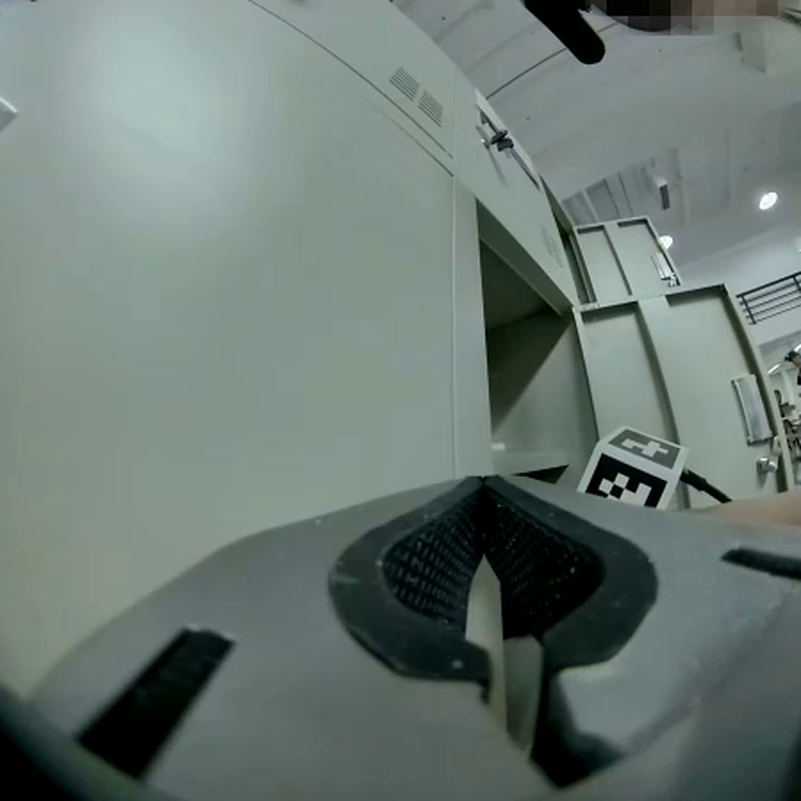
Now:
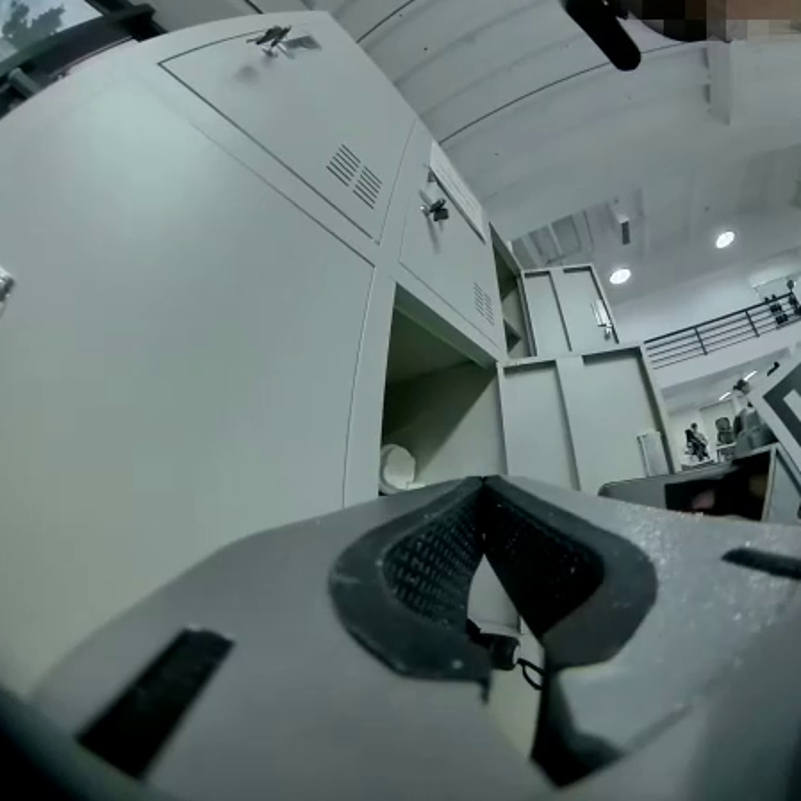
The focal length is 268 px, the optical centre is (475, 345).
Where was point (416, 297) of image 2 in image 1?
[497, 219]
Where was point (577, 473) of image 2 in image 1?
[672, 419]
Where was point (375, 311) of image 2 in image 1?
[461, 225]
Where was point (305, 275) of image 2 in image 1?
[389, 162]
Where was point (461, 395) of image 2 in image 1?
[533, 348]
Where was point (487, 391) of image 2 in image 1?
[563, 340]
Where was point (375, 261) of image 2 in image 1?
[453, 172]
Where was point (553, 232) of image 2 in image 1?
[588, 199]
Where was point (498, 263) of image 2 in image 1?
[554, 215]
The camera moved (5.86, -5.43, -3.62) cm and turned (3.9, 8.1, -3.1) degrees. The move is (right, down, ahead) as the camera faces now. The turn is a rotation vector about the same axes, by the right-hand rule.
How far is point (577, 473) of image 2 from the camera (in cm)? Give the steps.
In image 1: (672, 419)
Lens distortion: too large to triangulate
Depth ≈ 36.9 cm
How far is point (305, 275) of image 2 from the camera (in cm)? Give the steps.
In image 1: (389, 162)
Lens distortion: too large to triangulate
Depth ≈ 17.8 cm
